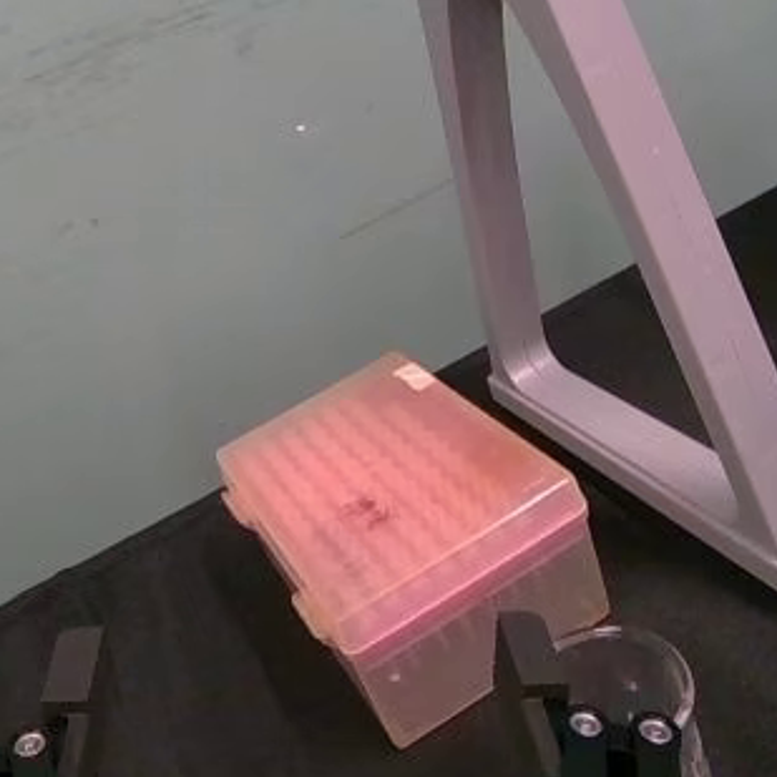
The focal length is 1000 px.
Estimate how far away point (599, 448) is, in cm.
33.0
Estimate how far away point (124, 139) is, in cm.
67.0
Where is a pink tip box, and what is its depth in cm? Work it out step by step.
Location: (411, 531)
Edge pixels: (295, 611), (540, 449)
Size in the image = sqrt((540 - 295)**2 + (611 - 449)**2) = 294 px
Actual size ~ 8.2 cm
Distance = focal length * actual size / size in the image = 1000 * 8.2 / 294 = 27.9 cm
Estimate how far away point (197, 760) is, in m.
0.308
